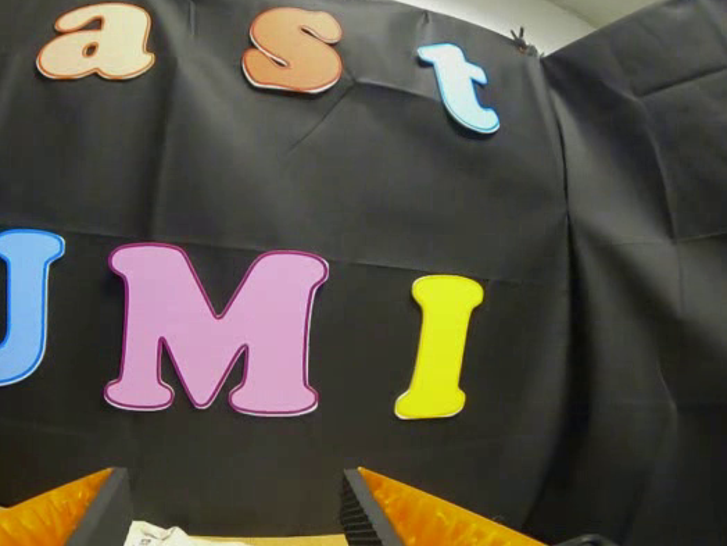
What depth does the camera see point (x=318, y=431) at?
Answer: Around 72.9 centimetres
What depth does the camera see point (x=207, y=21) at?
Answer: Around 74.4 centimetres
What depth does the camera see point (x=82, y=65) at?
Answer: Around 63.4 centimetres
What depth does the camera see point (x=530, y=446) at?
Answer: Around 90.6 centimetres
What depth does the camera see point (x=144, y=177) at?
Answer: Around 64.9 centimetres
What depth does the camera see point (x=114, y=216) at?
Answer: Around 62.1 centimetres
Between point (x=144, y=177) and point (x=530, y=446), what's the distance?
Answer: Around 101.4 centimetres
